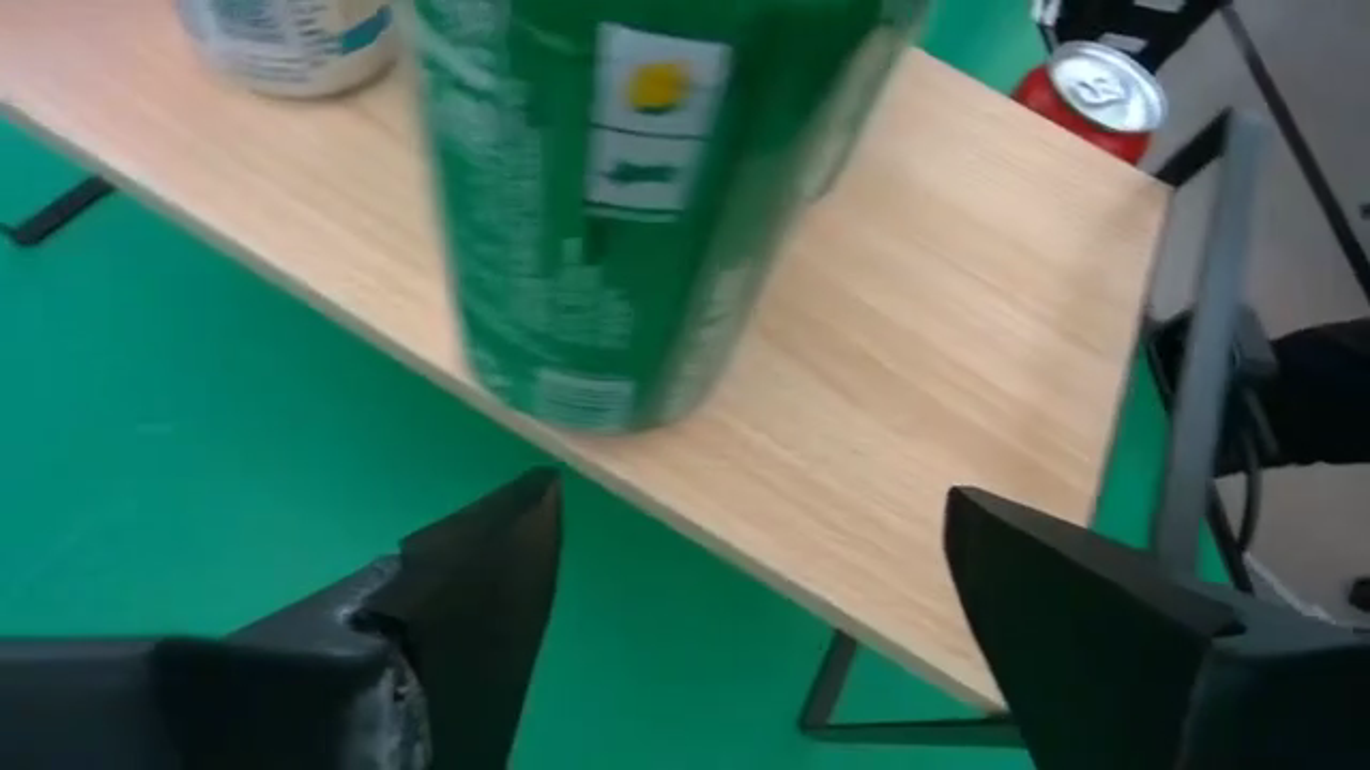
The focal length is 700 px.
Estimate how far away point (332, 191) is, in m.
0.173
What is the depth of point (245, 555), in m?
0.262
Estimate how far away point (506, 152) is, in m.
0.084
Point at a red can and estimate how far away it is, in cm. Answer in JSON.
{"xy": [1092, 88], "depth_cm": 30.1}
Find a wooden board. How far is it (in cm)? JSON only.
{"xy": [930, 371], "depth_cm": 18.4}
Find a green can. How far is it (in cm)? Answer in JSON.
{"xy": [634, 118], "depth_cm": 7.7}
